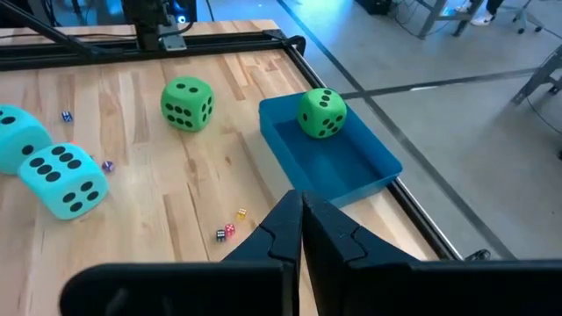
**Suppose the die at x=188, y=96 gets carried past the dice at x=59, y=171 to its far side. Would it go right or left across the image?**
Left

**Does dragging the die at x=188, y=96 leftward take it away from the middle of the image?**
Yes

